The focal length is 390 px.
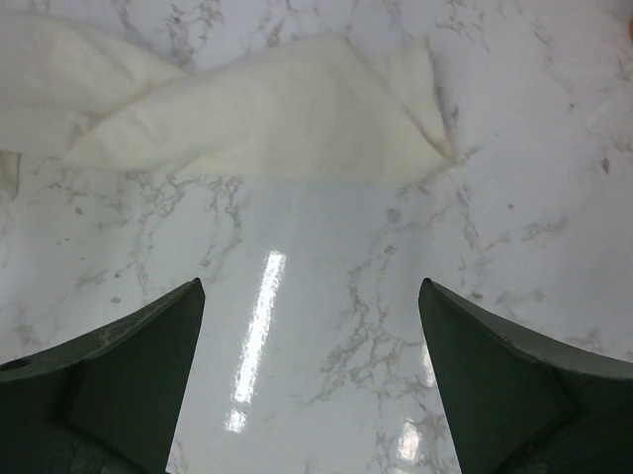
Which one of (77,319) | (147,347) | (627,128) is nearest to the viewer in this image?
(147,347)

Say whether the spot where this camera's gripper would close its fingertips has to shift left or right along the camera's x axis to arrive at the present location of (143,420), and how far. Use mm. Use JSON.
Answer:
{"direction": "left", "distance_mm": 42}

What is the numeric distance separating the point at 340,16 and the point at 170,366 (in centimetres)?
36.3

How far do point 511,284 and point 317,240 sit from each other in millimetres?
167

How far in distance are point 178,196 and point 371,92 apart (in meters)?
0.210

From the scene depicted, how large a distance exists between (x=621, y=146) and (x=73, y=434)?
0.396 metres

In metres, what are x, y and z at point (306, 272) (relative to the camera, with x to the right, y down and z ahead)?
(-0.008, 0.031, 0.350)

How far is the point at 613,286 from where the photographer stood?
302 millimetres

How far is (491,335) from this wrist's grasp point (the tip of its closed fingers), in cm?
7.2

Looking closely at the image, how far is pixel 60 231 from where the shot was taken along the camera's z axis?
1.327 feet

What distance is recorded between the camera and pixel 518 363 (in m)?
0.078

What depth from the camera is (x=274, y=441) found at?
0.341 meters

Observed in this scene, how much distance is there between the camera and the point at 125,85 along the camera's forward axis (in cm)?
38.3

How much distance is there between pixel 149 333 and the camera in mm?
103

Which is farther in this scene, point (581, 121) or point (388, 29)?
point (388, 29)

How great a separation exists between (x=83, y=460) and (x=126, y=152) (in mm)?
361

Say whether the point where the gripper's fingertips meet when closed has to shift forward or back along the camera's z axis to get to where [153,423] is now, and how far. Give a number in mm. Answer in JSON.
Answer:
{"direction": "back", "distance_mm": 44}

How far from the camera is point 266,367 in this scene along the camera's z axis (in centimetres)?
34.9

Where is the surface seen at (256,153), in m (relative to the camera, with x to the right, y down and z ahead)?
(-0.056, -0.081, 0.370)

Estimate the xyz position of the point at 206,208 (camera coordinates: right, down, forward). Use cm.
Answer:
(-10.5, -2.8, 37.5)

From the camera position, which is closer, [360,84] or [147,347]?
[147,347]

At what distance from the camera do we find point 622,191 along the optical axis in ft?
1.009

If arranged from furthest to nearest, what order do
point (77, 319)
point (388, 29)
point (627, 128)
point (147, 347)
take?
point (77, 319) → point (388, 29) → point (627, 128) → point (147, 347)

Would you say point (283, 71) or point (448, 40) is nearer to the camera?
point (448, 40)

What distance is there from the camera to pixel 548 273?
312 mm

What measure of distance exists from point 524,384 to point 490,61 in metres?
0.339

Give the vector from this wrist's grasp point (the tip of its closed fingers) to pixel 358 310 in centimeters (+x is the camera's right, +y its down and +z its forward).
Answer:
(4.0, 4.3, 18.9)
